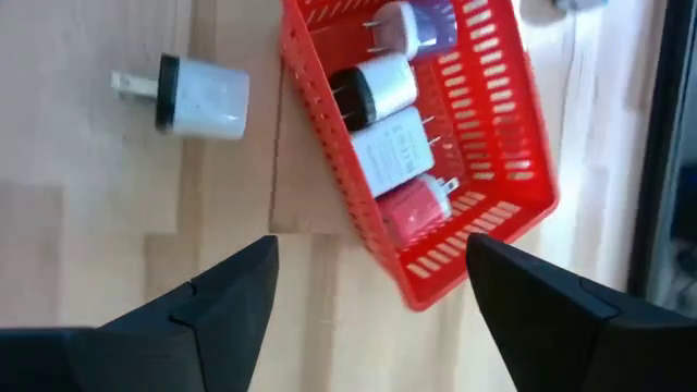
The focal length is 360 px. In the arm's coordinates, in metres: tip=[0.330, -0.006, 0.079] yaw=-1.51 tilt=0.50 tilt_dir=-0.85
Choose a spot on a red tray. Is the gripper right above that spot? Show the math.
Red tray: pixel (512, 120)
Going straight down, the gripper lands at: (298, 217)
Error right in the image ≈ 0.117 m
Error up in the image ≈ 0.055 m
Image right, in the arm's axes = (cos(yaw), sin(yaw)) = (cos(-1.51), sin(-1.51)) = (0.061, -0.998)
Image up, in the arm's axes = (-sin(yaw), cos(yaw)) = (0.998, 0.061)
Move = error right * image right + error up * image up = 0.117 * (0.061, -0.998) + 0.055 * (0.998, 0.061) = (0.062, -0.113) m
New position = tip + move = (0.330, -0.006) + (0.062, -0.113) = (0.392, -0.119) m
Length of the move = sqrt(0.062^2 + (-0.113)^2) = 0.129 m
Lined up (within 0.02 m)? 0.129 >= 0.02, so no
